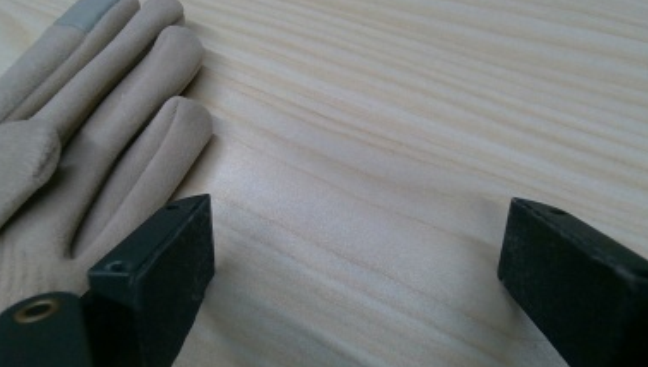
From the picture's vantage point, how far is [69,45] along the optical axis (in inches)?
4.71

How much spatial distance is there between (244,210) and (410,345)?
0.199 ft

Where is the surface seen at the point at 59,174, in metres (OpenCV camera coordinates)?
(-0.072, -0.003, 0.100)

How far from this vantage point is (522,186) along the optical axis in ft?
0.388

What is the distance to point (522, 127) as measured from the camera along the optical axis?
0.424 feet

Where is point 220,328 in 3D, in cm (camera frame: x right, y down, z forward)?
(-2.7, 3.8, 9.8)

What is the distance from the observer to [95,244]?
0.330 ft

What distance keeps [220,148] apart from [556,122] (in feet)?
0.381

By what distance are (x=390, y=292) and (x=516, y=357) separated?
35 mm

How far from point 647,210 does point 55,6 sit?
0.235 meters

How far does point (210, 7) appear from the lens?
0.160 metres

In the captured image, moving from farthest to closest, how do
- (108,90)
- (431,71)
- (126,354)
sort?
1. (431,71)
2. (108,90)
3. (126,354)

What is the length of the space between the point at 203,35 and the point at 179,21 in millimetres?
11

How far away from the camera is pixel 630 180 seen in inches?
4.67

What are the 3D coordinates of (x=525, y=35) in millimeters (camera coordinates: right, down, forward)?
(82, -60, 152)

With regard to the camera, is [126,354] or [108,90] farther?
[108,90]

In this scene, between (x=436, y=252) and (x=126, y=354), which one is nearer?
(x=126, y=354)

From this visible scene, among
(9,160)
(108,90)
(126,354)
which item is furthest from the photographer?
(108,90)

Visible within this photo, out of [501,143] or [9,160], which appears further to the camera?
[501,143]

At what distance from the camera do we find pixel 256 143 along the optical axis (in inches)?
4.97

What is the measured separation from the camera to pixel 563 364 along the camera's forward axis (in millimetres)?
94

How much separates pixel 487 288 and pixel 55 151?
11.9cm

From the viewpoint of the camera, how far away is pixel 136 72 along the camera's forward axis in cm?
12.4
